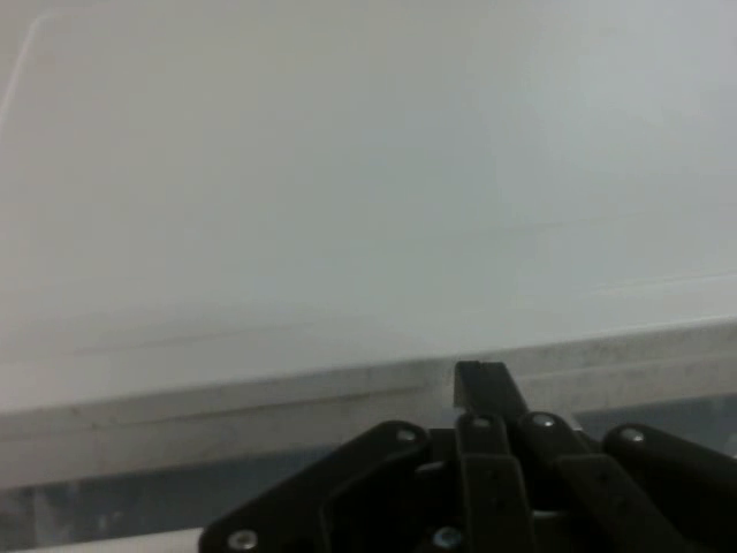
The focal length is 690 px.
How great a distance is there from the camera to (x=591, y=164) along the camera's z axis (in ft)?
0.891

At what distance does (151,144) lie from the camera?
0.979 ft

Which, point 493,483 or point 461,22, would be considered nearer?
point 493,483

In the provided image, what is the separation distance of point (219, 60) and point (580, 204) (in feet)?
0.602

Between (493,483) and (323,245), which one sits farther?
(323,245)

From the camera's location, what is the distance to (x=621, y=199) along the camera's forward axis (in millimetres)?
258

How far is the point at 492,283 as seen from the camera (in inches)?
9.33

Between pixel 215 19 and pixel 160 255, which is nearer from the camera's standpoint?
pixel 160 255

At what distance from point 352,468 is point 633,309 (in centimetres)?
13.6

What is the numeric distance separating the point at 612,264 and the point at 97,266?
0.182m

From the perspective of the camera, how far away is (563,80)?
305 millimetres

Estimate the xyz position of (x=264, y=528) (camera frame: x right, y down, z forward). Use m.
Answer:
(-0.016, 0.038, 0.105)

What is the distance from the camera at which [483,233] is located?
9.95 inches

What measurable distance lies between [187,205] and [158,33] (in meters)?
0.127

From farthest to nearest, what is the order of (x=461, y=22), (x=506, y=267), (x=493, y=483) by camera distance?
1. (x=461, y=22)
2. (x=506, y=267)
3. (x=493, y=483)

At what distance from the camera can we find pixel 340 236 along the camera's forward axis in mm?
257

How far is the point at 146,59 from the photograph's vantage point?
1.108 ft

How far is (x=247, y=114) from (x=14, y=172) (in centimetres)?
9.9

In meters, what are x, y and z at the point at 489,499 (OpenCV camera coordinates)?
(0.018, 0.034, 0.107)

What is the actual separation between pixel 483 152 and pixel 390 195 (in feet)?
0.142

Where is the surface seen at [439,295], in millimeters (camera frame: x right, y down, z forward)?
(24, 7, 236)

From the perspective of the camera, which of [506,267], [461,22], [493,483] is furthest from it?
[461,22]

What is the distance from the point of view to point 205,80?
1.064ft
